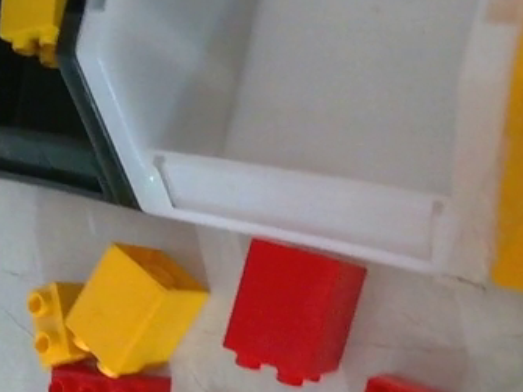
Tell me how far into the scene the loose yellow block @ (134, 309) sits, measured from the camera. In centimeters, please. 21.8 cm
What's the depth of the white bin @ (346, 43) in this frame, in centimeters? 23.4 cm
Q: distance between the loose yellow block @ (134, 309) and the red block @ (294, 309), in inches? 2.4 in
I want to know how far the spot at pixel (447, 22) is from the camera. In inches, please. 8.6 in
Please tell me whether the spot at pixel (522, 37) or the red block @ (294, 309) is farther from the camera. The red block @ (294, 309)
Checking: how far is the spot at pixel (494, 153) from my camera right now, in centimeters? 14.1 cm
